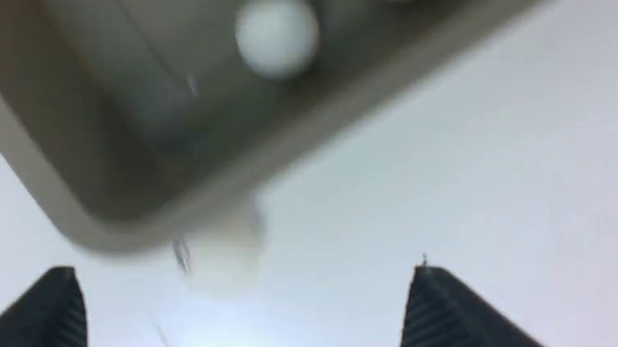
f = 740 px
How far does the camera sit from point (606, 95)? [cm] 36.3 centimeters.
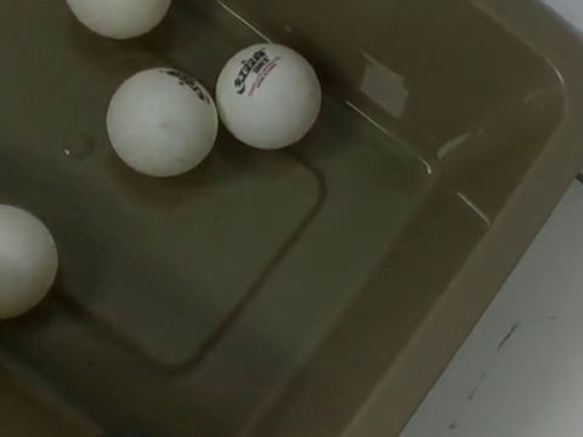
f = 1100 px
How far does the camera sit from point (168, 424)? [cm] 41.4 centimeters.
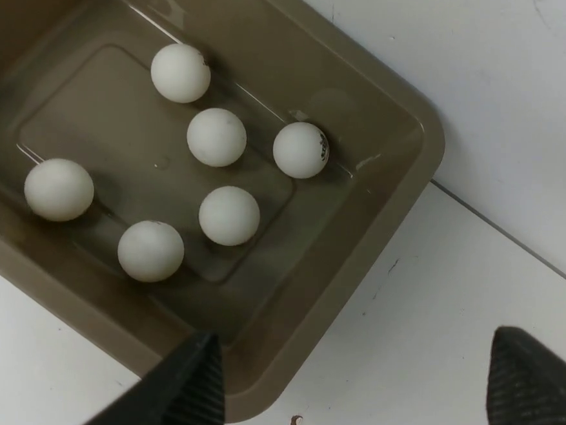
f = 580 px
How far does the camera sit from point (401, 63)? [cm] 36.8 centimeters.
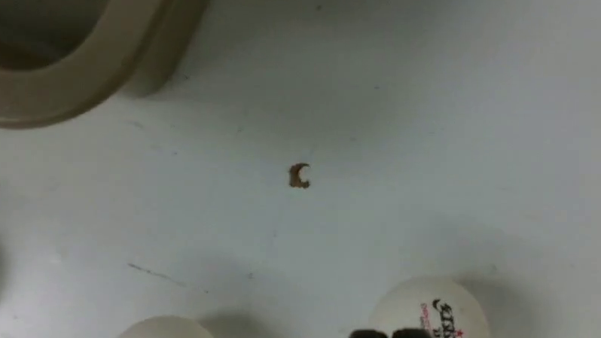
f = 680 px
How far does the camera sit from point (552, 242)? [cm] 24.6 centimeters.
